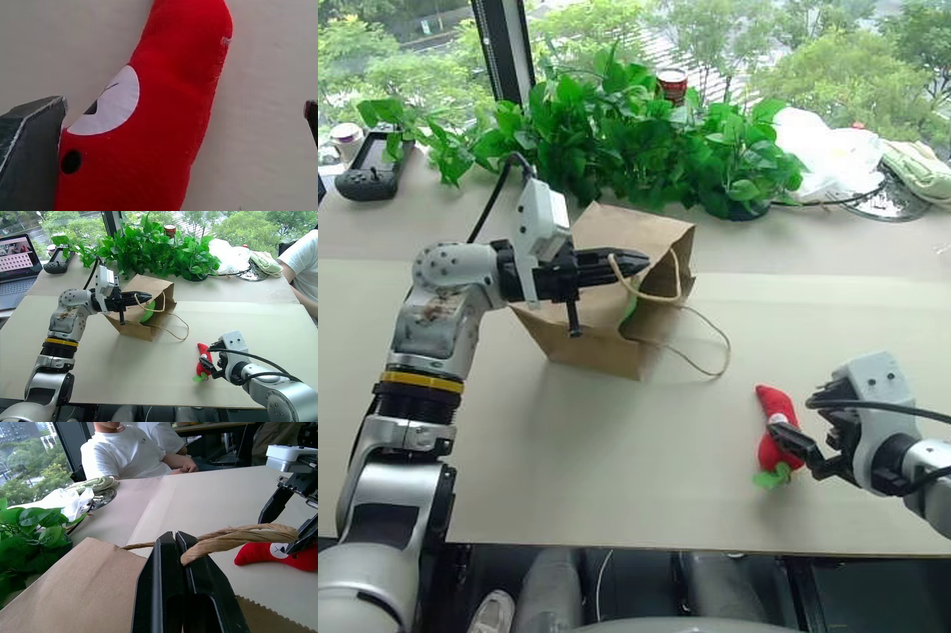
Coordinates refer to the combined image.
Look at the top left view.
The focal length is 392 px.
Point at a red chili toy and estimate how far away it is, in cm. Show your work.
Pixel: (142, 157)
Edge pixels: (86, 112), (198, 148)
Size in the image = √((198 - 86)² + (148 - 112)²) = 118 px
Actual size ≈ 3.6 cm
Distance = focal length × actual size / size in the image = 392 × 3.6 / 118 = 12.0 cm
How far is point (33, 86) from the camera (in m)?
0.15
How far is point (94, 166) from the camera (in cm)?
10.7
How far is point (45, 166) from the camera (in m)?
0.09
